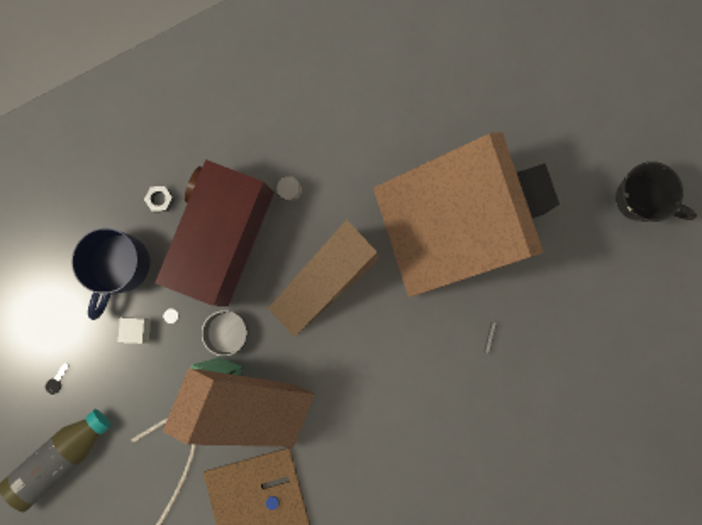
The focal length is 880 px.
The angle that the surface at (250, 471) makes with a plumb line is 89 degrees.
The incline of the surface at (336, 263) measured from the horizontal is 44 degrees.
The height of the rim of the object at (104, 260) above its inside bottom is 2.4 inches.
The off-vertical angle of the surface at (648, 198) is 90 degrees.
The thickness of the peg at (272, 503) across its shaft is 0.6 inches.
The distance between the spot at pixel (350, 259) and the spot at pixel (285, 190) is 6.5 inches.
